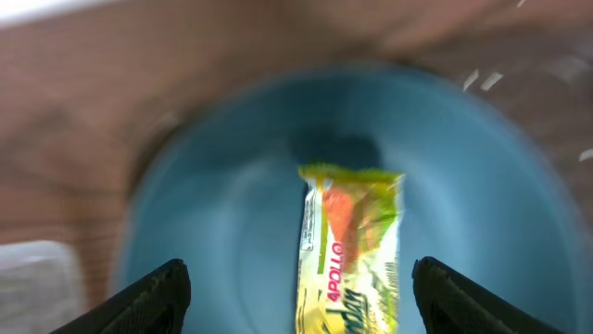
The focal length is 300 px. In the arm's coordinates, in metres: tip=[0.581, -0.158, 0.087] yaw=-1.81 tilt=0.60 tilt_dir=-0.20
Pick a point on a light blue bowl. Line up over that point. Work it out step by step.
Light blue bowl: pixel (493, 219)
Spot straight below the gripper: (299, 247)
Error right in the picture ≈ 0.096 m
Error up in the picture ≈ 0.016 m
Picture right, in the arm's axes = (cos(yaw), sin(yaw)) = (cos(-1.81), sin(-1.81)) = (-0.237, -0.972)
Picture up, in the arm's axes = (-sin(yaw), cos(yaw)) = (0.972, -0.237)
Move = error right * picture right + error up * picture up = 0.096 * (-0.237, -0.972) + 0.016 * (0.972, -0.237) = (-0.007, -0.097) m
Goal = tip + move = (0.581, -0.158) + (-0.007, -0.097) = (0.574, -0.255) m
Distance to move = sqrt((-0.007)^2 + (-0.097)^2) = 0.097 m
Lined up to begin with (within 0.02 m)? 0.097 >= 0.02, so no
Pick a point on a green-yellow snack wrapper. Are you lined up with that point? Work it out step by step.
Green-yellow snack wrapper: pixel (334, 295)
Spot straight below the gripper: (299, 247)
Error right in the picture ≈ 0.018 m
Error up in the picture ≈ -0.024 m
Picture right, in the arm's axes = (cos(yaw), sin(yaw)) = (cos(-1.81), sin(-1.81)) = (-0.237, -0.972)
Picture up, in the arm's axes = (-sin(yaw), cos(yaw)) = (0.972, -0.237)
Move = error right * picture right + error up * picture up = 0.018 * (-0.237, -0.972) + (-0.024) * (0.972, -0.237) = (-0.028, -0.012) m
Goal = tip + move = (0.581, -0.158) + (-0.028, -0.012) = (0.553, -0.170) m
Distance to move = sqrt((-0.028)^2 + (-0.012)^2) = 0.030 m
Lined up (within 0.02 m)? 0.030 >= 0.02, so no
